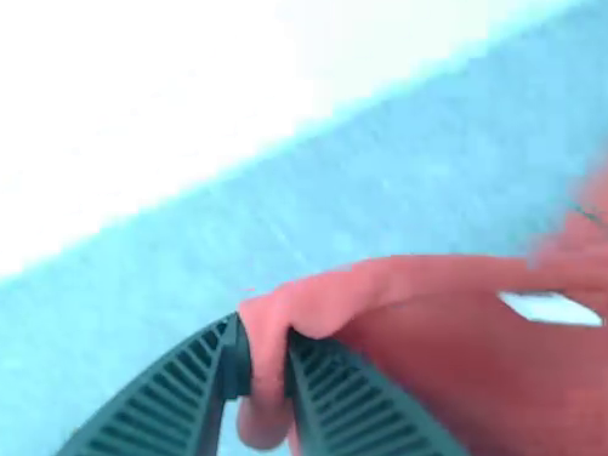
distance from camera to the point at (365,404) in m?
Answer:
0.098
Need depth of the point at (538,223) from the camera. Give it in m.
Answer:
0.382
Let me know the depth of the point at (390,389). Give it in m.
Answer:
0.099
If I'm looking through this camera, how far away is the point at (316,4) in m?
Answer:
0.458
